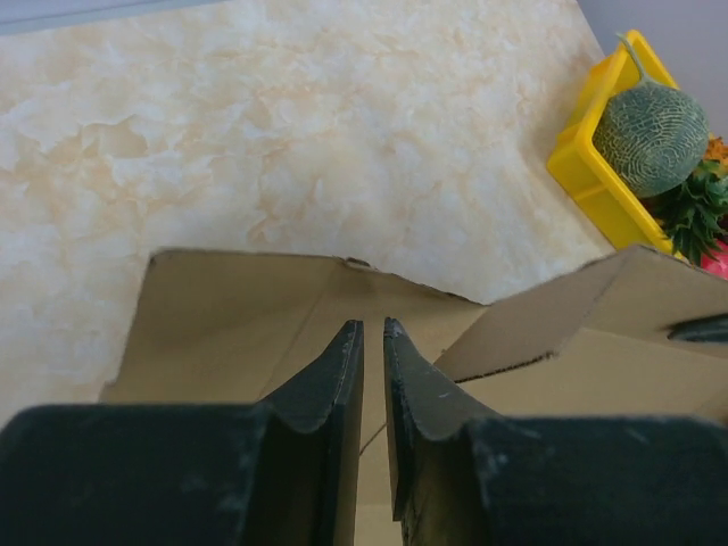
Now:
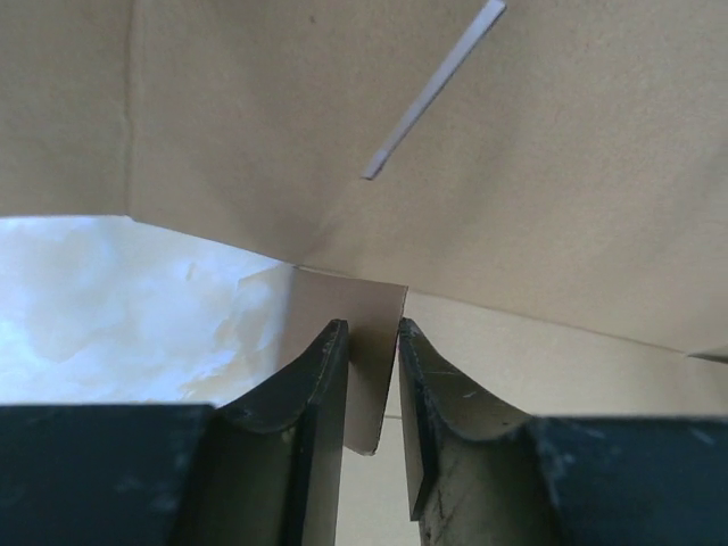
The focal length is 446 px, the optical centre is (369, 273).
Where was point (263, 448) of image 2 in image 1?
on the gripper
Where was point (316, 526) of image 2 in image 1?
on the gripper
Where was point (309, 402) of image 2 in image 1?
on the gripper
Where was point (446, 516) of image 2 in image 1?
on the gripper
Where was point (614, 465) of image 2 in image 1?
on the gripper
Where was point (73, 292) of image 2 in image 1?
out of view
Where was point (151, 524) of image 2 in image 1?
on the gripper
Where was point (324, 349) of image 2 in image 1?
on the gripper
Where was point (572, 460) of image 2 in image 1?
on the gripper
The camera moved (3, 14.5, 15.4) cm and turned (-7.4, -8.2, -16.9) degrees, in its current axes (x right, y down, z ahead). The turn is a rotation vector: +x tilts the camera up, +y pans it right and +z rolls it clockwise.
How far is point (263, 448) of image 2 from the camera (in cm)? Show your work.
In image 1: it moves with the camera, so can't triangulate
Estimated depth ~ 4.6 cm
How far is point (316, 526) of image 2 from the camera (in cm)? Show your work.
In image 1: it moves with the camera, so can't triangulate
Estimated depth ~ 7.7 cm
